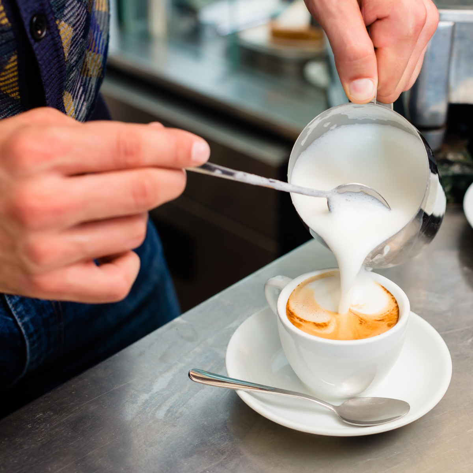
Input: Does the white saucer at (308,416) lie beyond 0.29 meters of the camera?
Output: Yes
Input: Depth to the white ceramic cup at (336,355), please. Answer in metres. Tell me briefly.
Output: About 0.521 meters from the camera.
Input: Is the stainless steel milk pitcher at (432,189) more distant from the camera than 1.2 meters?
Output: No
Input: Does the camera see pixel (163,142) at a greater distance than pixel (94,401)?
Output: No
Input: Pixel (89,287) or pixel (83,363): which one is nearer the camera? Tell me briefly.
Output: Pixel (89,287) is closer.
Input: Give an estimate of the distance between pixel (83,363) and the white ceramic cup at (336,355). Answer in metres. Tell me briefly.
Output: Around 0.282 meters.
